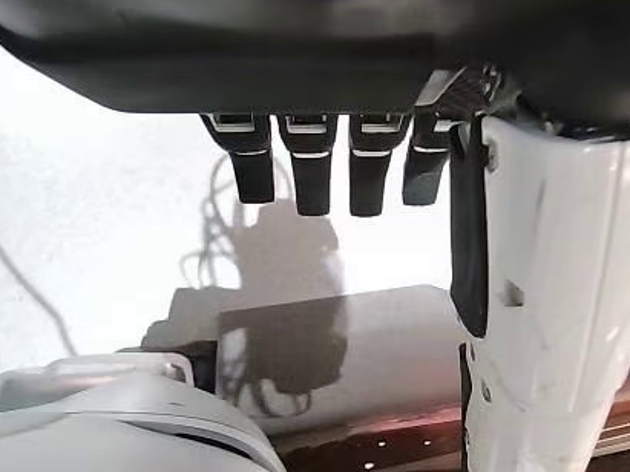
Find the distance between the spot at x=193, y=284 and the camera. Report lengths in millimetres. Number only. -> 562
Could you estimate how far the spot at x=77, y=150 is from the camera? Report lengths in millimetres. Number only. -> 566
Measure how far the spot at x=59, y=137 and the spot at x=379, y=288 are from each other. Report lengths in millimetres. Number only. -> 396
Can you tell how far the spot at x=60, y=261 is from the camera? Report lengths in millimetres. Number only. -> 547
